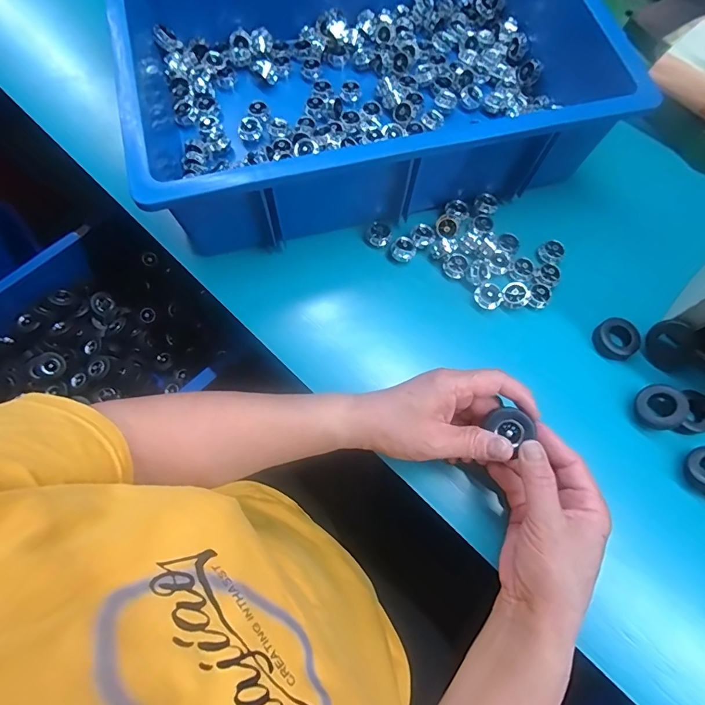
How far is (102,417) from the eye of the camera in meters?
0.306

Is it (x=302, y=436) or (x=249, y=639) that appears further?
(x=302, y=436)

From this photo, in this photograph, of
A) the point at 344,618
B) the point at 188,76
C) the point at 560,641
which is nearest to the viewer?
the point at 560,641

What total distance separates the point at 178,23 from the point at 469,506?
0.595 meters

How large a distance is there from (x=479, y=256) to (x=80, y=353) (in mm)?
555

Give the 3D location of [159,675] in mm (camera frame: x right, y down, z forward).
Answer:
(-78, 130, 171)

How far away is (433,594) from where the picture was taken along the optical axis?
50.9 cm

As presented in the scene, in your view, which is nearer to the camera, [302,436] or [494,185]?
[302,436]

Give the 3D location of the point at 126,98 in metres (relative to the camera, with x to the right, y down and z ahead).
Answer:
(-0.185, -0.208, 0.349)

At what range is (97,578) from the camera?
0.185 m

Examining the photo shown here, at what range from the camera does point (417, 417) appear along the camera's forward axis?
30.8 cm

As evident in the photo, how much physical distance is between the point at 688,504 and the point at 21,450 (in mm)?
488

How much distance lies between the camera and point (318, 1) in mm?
532

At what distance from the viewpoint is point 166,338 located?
2.034 ft

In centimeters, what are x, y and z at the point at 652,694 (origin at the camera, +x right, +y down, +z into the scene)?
(22.1, 25.2, 31.4)

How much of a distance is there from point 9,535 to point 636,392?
45.3 centimetres

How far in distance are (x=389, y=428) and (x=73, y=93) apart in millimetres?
566

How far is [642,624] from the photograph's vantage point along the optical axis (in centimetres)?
33.3

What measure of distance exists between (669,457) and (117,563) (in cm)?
42.1

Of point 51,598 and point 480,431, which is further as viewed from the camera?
point 480,431

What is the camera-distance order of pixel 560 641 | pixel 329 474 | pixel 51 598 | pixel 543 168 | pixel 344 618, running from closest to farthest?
pixel 51 598, pixel 560 641, pixel 344 618, pixel 543 168, pixel 329 474

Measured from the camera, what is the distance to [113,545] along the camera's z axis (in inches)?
8.00

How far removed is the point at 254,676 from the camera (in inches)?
7.86
